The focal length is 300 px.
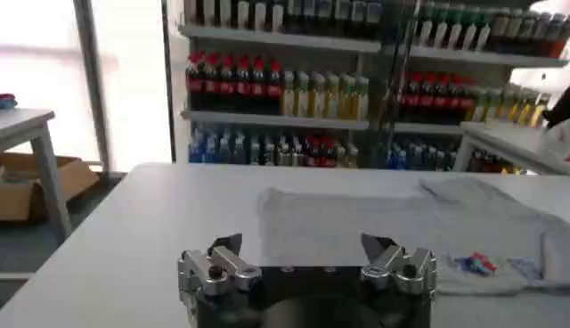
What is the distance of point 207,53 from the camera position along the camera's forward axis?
61.74 inches

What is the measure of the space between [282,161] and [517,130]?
1.042 meters

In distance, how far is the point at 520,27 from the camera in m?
1.390

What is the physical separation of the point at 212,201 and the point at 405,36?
109.3 centimetres

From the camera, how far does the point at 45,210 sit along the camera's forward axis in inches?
64.54

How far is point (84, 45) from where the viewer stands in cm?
172.1

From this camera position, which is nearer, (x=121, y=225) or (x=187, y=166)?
(x=121, y=225)

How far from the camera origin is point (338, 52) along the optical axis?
1.665 metres

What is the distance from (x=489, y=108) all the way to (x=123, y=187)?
168.2cm

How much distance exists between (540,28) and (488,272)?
5.220ft

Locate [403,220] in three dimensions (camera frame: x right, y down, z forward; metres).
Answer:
(0.204, 0.091, 0.508)

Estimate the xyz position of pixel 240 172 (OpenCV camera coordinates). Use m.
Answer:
(-0.096, 0.010, 0.630)

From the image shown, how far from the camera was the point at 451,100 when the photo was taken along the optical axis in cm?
145.4

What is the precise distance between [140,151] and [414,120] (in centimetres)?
175.3

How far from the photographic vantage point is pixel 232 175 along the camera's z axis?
0.613 metres

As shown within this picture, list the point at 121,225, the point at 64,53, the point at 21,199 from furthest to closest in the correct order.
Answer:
the point at 64,53
the point at 21,199
the point at 121,225

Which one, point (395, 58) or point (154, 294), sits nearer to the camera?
point (154, 294)

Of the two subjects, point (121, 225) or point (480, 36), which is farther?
point (480, 36)

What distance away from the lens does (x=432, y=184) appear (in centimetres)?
65.1

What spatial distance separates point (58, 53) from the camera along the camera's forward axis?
176.2 cm

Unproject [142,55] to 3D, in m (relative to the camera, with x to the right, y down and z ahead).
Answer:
(-0.881, -0.689, 1.799)

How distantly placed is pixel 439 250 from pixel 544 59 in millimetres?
1599

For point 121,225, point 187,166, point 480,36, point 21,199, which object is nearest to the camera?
point 121,225
